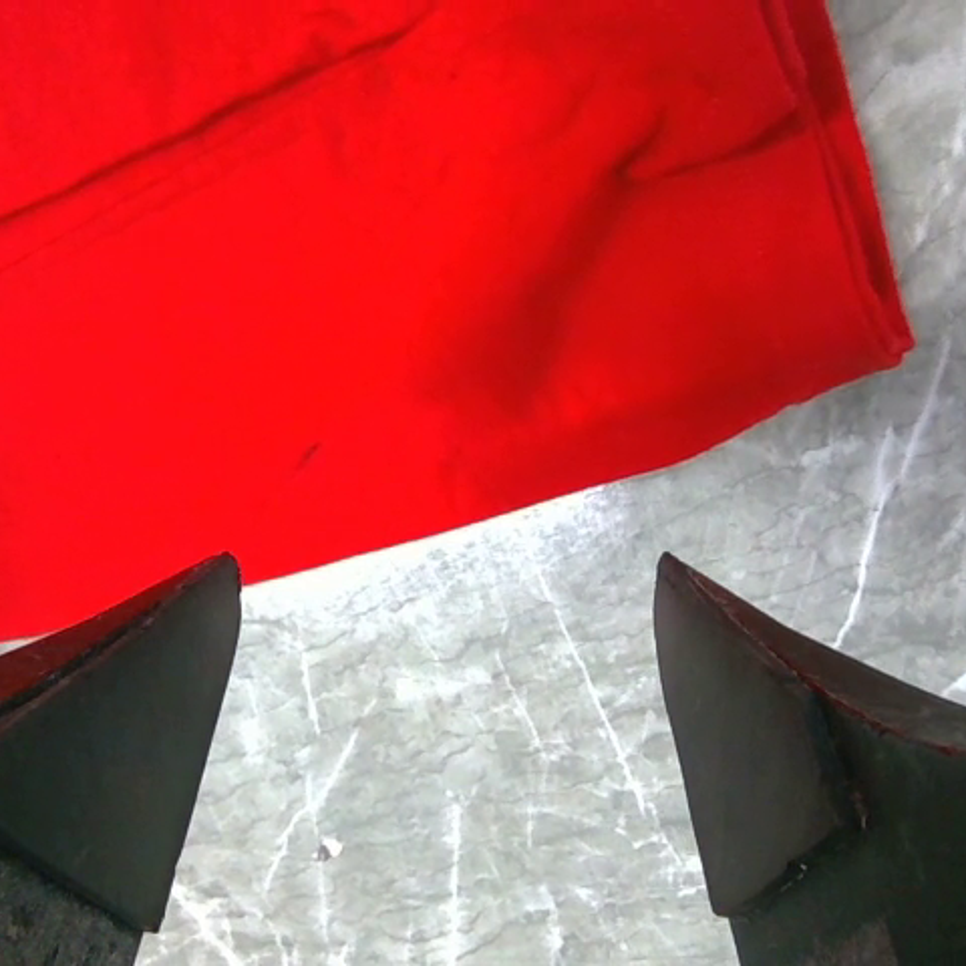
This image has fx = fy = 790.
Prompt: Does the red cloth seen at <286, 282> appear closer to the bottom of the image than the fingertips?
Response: no

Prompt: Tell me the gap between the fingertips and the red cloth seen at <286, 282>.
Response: 9.8 centimeters

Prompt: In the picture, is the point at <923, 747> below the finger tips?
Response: yes

